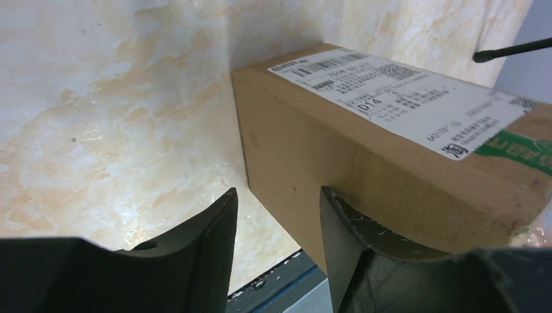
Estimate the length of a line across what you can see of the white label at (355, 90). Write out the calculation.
True size ≈ 13.5 cm
Endpoints: (271, 67), (498, 131)
Size in pixels = √((498 - 271)² + (131 - 67)²) = 236 px
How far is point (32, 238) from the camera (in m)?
0.03
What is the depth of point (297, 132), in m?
0.16
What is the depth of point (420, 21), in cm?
31.3
